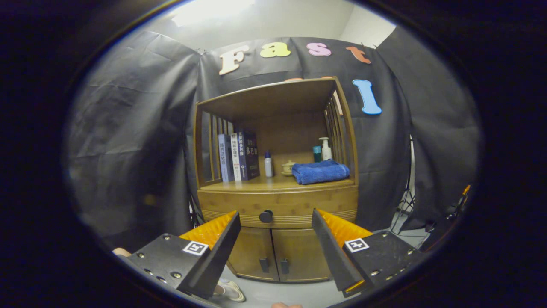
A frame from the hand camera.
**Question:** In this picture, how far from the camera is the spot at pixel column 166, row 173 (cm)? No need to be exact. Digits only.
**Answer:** 60

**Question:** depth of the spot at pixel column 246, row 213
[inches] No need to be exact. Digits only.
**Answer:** 16

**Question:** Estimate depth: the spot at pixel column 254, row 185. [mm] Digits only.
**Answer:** 493

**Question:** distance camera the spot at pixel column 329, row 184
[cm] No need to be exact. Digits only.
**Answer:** 39

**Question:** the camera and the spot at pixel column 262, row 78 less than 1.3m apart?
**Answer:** yes

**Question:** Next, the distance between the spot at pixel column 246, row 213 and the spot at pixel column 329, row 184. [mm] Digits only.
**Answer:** 276

